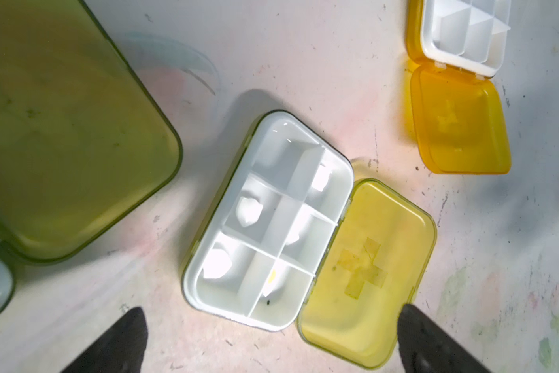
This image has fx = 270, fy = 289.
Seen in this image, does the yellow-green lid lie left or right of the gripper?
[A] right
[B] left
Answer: A
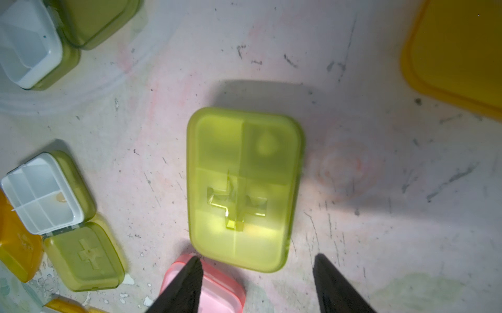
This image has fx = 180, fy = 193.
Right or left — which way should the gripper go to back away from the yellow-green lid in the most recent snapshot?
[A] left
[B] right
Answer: B
